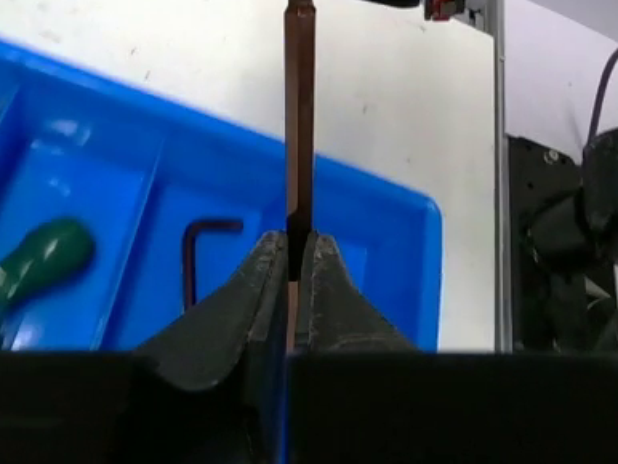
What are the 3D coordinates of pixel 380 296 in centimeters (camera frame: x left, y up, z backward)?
(-4.7, -4.2, -41.4)

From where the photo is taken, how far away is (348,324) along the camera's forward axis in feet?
0.297

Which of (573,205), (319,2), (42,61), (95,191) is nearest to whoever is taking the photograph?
(42,61)

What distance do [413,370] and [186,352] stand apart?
5.1 cm

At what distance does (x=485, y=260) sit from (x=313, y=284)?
1.367 ft

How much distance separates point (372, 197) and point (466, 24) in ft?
0.995

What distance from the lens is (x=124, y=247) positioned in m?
0.381

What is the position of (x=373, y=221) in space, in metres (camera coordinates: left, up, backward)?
(-0.043, 0.007, -0.415)

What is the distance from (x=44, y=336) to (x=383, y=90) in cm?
32.1

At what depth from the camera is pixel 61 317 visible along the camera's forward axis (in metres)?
0.357

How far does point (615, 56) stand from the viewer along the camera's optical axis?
0.621 metres

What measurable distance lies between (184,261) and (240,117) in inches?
4.78

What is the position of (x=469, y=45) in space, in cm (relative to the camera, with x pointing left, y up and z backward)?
(-15.5, 17.9, -58.7)

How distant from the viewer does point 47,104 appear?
346 mm

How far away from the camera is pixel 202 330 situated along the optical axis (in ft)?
0.290

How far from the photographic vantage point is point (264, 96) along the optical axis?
1.540ft

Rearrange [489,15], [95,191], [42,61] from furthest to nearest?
[489,15], [95,191], [42,61]

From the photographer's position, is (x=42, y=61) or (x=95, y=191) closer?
(x=42, y=61)

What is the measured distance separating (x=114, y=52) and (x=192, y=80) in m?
0.057

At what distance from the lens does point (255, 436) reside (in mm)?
64

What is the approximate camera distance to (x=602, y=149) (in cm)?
42.9

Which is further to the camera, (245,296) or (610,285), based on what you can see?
(610,285)

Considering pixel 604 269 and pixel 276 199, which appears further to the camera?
pixel 604 269
